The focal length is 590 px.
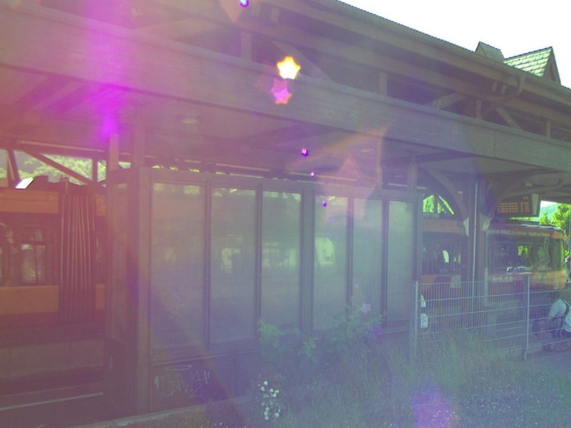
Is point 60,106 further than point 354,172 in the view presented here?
No

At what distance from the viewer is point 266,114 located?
5.80 m

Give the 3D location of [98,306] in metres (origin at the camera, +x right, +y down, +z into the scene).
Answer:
(-4.34, 2.10, 14.13)

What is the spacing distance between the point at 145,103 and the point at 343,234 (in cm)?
253

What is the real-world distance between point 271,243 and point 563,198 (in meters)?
11.4

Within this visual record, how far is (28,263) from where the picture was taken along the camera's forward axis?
44.7 feet

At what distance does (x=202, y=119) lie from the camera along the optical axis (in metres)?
6.41

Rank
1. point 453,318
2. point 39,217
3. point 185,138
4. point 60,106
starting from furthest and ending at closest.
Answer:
point 39,217, point 185,138, point 453,318, point 60,106

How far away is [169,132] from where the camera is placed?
24.4 feet

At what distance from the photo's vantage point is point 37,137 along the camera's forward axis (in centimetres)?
759

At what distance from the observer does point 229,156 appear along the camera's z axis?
915cm

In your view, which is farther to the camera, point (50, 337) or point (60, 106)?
point (50, 337)

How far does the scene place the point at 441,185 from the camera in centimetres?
1016

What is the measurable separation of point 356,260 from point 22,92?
384 cm

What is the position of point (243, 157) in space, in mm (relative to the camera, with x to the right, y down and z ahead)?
(-623, -836, 9286)

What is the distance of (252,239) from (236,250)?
0.85ft

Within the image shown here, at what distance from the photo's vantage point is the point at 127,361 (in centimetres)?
1182

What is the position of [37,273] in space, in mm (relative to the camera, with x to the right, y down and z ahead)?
(-5500, 1319, 13691)

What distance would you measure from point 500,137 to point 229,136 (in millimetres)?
3603

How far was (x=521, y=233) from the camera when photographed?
987 inches

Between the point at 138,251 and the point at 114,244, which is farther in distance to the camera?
the point at 114,244

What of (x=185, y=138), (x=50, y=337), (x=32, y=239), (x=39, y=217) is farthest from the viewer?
(x=32, y=239)

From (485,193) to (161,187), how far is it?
271 inches
